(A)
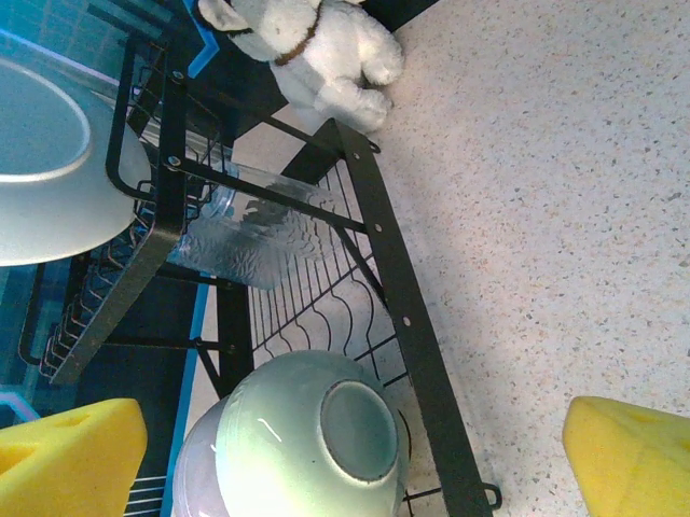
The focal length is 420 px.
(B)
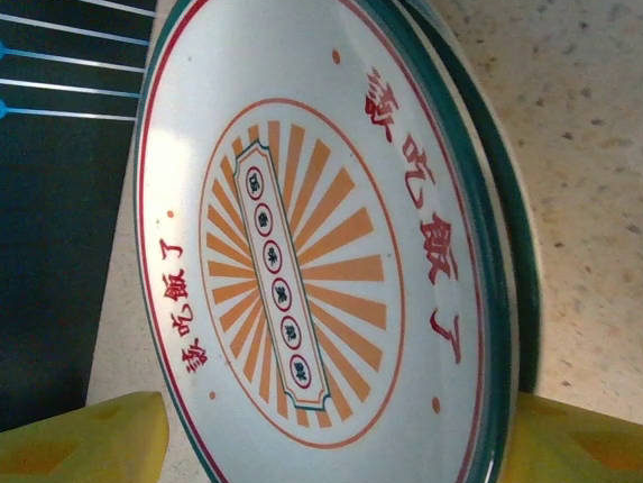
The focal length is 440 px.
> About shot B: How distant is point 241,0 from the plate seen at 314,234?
7.8 cm
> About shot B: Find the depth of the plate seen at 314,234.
14.7 cm
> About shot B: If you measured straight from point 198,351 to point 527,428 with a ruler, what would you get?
16.6 cm
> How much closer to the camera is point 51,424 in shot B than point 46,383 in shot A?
59.6 cm
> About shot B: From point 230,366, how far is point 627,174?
16.5 cm
